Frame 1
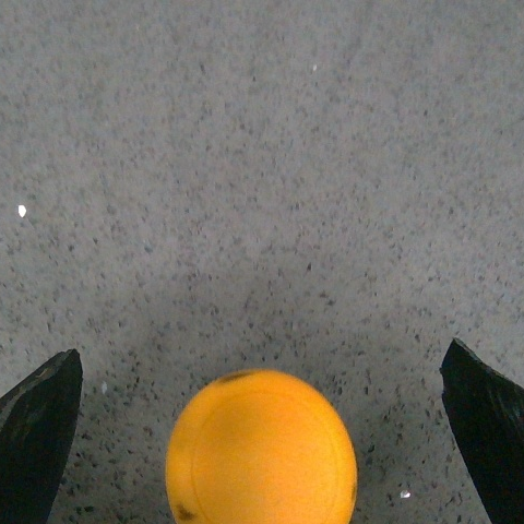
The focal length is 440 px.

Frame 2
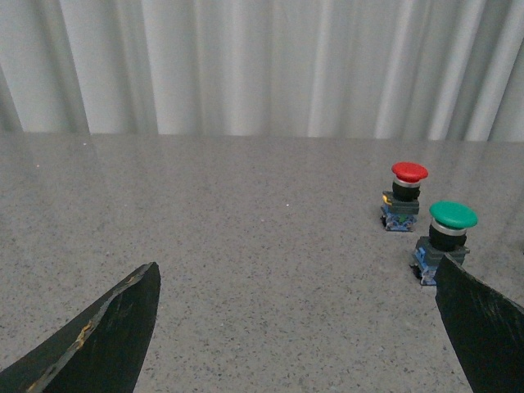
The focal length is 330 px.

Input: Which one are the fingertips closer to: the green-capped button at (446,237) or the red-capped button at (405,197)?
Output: the green-capped button
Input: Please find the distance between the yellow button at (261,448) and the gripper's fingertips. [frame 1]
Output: 1 inch
